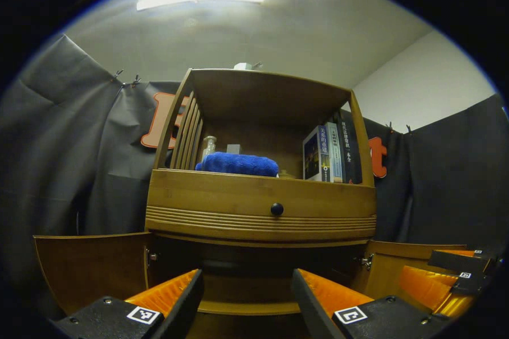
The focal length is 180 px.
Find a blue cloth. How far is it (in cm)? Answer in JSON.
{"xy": [223, 162], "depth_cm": 39.6}
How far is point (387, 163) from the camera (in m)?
0.806
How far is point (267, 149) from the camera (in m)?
0.751
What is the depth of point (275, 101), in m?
0.616
